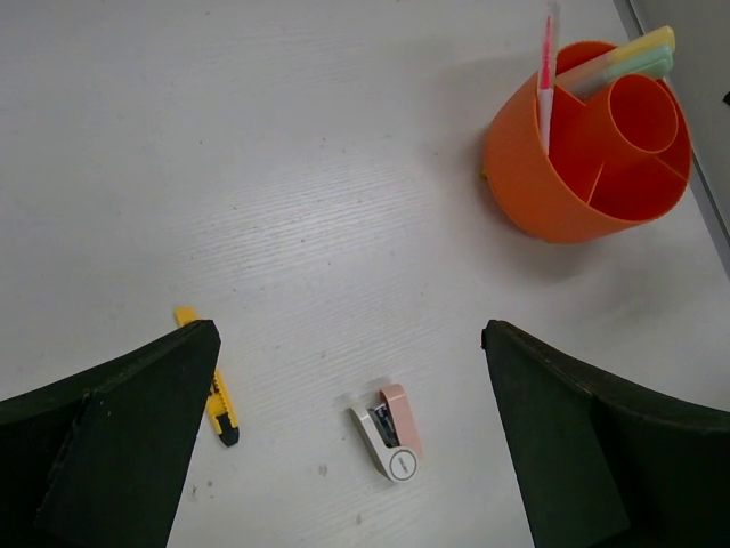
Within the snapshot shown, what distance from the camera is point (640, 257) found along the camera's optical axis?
0.448 metres

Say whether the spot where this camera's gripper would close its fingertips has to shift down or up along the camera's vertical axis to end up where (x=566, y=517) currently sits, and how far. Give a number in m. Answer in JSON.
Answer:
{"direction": "down", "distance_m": 0.033}

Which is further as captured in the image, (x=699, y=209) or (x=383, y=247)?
(x=699, y=209)

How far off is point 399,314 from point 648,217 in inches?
8.17

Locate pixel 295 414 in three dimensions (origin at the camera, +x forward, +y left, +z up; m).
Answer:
(0.329, 0.053, -0.099)

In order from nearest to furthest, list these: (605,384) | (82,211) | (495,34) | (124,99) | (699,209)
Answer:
(605,384), (82,211), (124,99), (495,34), (699,209)

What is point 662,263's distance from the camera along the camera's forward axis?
45.6 centimetres

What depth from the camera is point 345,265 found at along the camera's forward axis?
35.9 centimetres

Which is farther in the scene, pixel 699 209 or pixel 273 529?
pixel 699 209

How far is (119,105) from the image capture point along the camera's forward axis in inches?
12.97

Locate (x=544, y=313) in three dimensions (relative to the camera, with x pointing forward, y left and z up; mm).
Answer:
(405, -161, -30)

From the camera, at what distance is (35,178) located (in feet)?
1.004

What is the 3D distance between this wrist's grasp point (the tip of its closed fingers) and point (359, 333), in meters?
0.205

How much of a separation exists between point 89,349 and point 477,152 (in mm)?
352

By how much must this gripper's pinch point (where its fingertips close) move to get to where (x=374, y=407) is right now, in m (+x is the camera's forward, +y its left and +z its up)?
(0.181, -0.011, -0.077)

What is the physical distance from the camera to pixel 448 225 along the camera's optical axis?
1.285 feet

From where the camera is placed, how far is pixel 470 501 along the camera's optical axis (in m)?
0.355

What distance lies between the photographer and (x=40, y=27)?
323 mm

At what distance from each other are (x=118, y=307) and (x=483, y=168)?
32.2 cm

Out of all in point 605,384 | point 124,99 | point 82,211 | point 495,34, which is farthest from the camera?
point 495,34

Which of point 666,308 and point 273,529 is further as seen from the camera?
point 666,308

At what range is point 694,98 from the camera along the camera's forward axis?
519 mm

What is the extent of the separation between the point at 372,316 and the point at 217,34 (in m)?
0.262

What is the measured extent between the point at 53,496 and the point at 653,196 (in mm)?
417

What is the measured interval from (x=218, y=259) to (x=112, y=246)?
0.237ft

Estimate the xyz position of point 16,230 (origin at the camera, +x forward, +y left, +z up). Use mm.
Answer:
(297, 237, 34)

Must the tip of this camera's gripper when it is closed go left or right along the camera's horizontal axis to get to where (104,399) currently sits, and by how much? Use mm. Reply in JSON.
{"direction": "left", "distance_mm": 46}
